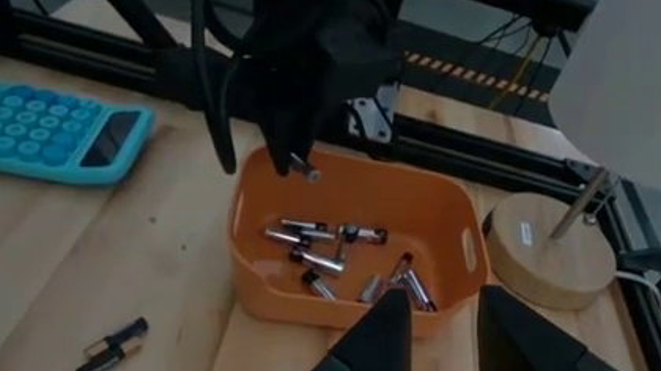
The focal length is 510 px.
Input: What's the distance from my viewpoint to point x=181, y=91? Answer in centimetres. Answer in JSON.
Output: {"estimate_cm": 33.3}
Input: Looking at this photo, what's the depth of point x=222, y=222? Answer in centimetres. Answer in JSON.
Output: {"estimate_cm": 48.2}
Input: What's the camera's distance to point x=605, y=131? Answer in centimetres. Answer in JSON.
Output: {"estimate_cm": 37.4}
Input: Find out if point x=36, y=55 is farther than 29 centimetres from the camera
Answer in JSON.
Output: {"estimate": true}
